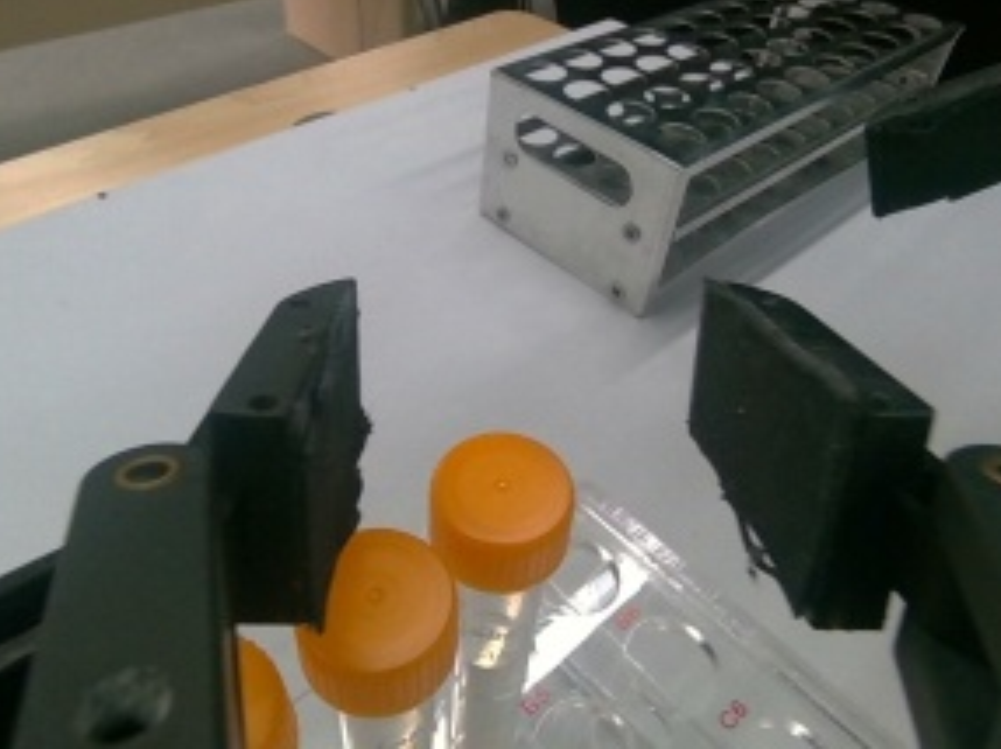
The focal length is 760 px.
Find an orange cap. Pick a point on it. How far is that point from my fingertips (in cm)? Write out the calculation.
Where the fingertips would meet: pixel (518, 342), depth ≈ 11.2 cm
Orange cap: pixel (498, 481), depth ≈ 10.8 cm
Ahead = object depth - fingertip depth = 10.8 - 11.2 = -0.4 cm
Right of the fingertips ≈ -0.3 cm
Down from the fingertips ≈ 2.0 cm
Straight-line distance = √(ahead² + right² + down²) = √((-0.4)² + (-0.3)² + 2.0²) = 2.1 cm
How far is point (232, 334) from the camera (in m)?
0.31
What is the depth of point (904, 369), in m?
0.30
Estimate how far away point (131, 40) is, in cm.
225.0
